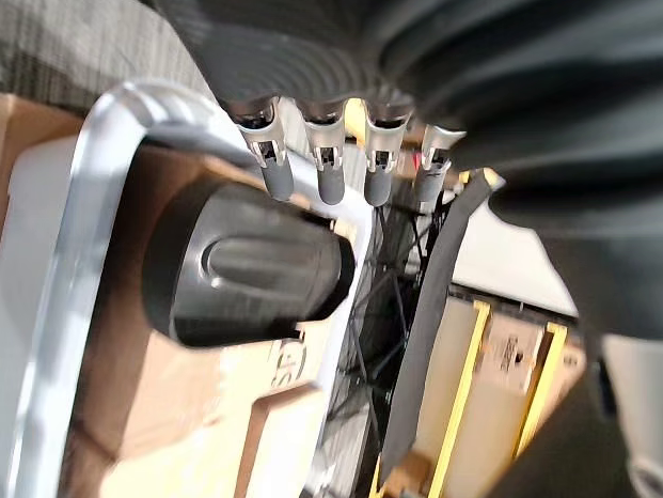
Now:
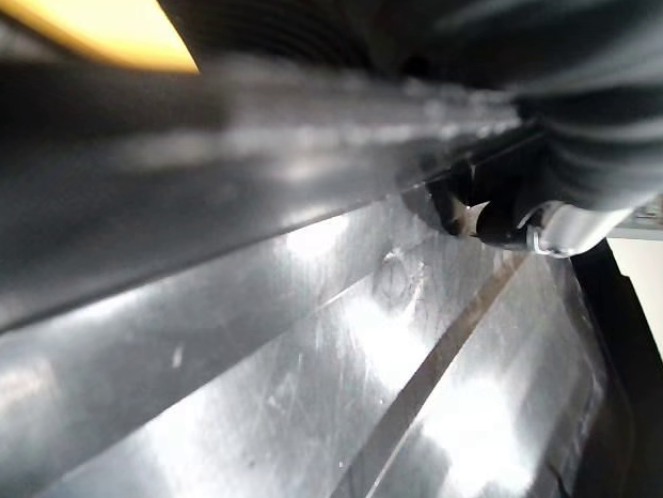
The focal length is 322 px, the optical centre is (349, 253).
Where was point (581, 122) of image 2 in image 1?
on the gripper
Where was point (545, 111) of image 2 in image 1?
on the gripper
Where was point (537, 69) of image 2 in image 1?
on the gripper
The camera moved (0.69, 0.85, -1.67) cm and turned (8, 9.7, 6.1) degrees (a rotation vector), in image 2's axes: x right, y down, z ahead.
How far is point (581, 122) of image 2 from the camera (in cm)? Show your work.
Same point in image 1: it moves with the camera, so can't triangulate
Depth ≈ 7.3 cm
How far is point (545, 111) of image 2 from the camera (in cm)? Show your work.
Same point in image 1: it moves with the camera, so can't triangulate
Depth ≈ 7.6 cm
